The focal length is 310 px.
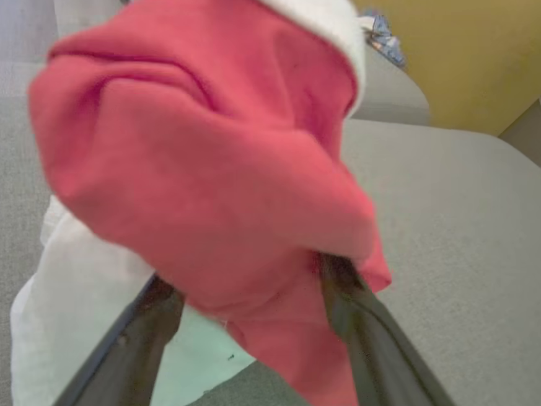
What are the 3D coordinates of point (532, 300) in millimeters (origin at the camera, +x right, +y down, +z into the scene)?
(260, 97, 314)

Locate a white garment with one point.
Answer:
[67, 298]

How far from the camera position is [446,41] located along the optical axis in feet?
2.527

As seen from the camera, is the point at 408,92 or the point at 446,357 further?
the point at 408,92

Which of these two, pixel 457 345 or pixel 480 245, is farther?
pixel 480 245

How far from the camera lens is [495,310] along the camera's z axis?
282 millimetres

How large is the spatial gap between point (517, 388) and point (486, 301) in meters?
0.071

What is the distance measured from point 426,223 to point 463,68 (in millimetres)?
634

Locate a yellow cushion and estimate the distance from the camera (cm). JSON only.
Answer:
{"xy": [463, 37], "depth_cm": 74.3}

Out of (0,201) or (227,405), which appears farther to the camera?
(0,201)

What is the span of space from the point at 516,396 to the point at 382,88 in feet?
1.871

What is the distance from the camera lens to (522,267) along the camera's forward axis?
344 millimetres

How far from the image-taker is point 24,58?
2.771 ft

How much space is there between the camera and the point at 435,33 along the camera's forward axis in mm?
786

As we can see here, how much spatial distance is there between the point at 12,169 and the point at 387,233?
31.2cm

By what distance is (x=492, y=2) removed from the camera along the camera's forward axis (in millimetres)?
693

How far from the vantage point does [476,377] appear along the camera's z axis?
0.225 m

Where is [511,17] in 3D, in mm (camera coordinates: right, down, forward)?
(531, -408, 677)

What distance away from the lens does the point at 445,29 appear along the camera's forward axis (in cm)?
76.7
